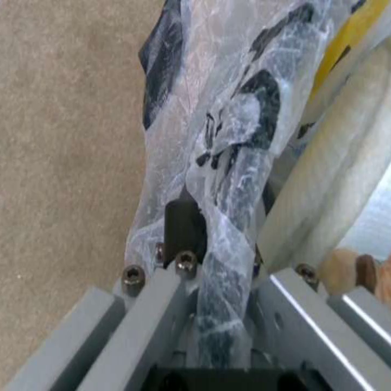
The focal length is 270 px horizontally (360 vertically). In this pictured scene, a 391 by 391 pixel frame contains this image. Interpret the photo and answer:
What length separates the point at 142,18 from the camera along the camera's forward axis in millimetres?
441

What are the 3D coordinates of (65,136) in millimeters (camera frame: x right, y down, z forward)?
(-203, -70, 398)

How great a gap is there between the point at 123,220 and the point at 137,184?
0.045 m

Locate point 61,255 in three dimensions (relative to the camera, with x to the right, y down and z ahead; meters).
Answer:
(-0.196, 0.066, 0.372)

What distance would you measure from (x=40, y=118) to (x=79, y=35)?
12.2 cm

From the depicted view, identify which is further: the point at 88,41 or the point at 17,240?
the point at 88,41

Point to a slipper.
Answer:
(349, 158)

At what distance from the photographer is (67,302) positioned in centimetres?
36.2

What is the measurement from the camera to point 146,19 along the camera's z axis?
44.2cm

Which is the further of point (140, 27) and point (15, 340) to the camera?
point (140, 27)

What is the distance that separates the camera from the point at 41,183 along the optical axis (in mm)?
384

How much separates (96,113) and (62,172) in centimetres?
8.7

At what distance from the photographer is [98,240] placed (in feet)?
1.252

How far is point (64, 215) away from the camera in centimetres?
38.1

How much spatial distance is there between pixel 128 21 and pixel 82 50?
8.4 cm

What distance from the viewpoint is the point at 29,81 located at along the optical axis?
15.86 inches

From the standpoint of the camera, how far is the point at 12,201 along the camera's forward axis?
37.5cm
